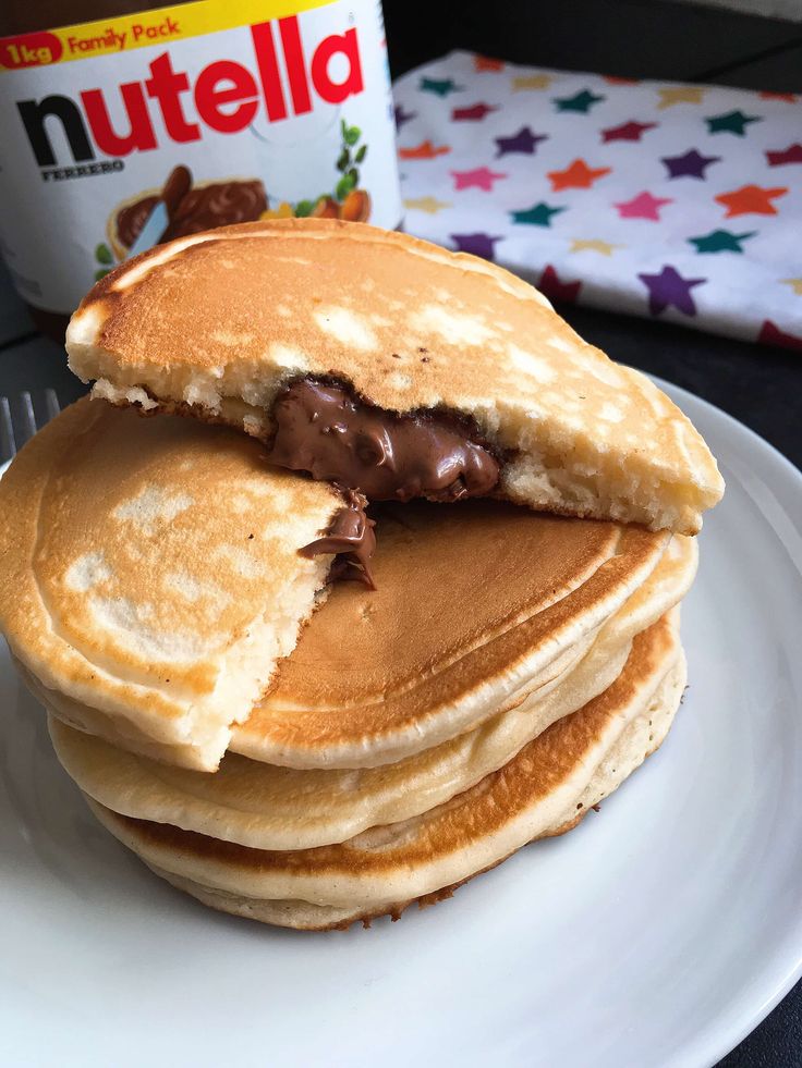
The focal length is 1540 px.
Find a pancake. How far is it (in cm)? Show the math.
Pixel: (393, 360)
Edges: (105, 279), (709, 453)
Size in pixels = √((709 - 105)² + (453 - 279)²) = 629 px
Physical size ≈ 11.5 cm
Depth = focal length · physical size / size in pixels = 1540 · 11.5 / 629 = 28.2 cm
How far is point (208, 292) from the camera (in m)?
0.284
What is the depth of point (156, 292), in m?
0.285
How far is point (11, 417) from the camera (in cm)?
36.8
